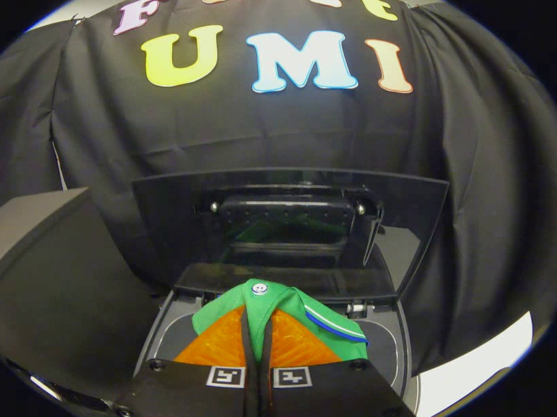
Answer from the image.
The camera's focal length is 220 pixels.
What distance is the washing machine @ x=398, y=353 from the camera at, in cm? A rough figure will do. It's roughly 21 centimeters from the lens.
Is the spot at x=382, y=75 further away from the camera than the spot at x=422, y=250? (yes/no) Yes.
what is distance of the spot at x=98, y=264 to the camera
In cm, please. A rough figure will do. Somewhere near 23 centimeters.
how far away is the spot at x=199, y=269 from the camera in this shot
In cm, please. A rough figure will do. Approximately 30 centimeters.
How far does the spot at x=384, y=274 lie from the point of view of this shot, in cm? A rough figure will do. I'd estimate 27 centimeters.
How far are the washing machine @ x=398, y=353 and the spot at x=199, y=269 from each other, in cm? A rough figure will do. 33 centimeters
